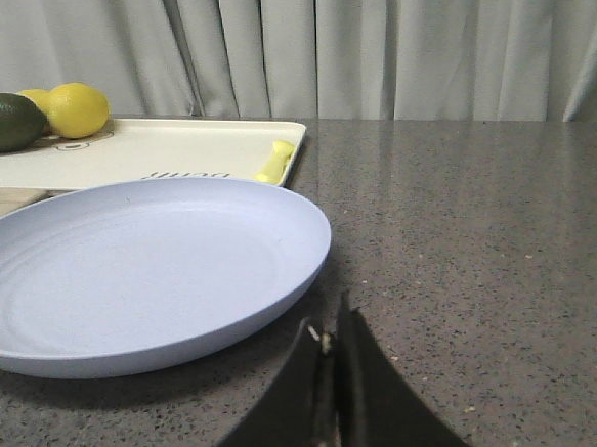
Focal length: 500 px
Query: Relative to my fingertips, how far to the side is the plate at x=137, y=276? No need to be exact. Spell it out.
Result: Left by twelve centimetres
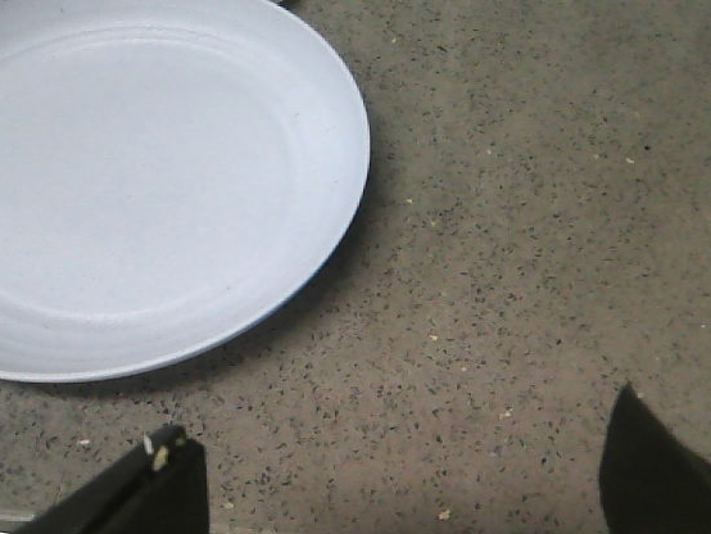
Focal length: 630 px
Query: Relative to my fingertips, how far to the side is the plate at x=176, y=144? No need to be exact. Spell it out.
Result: Left by eleven centimetres
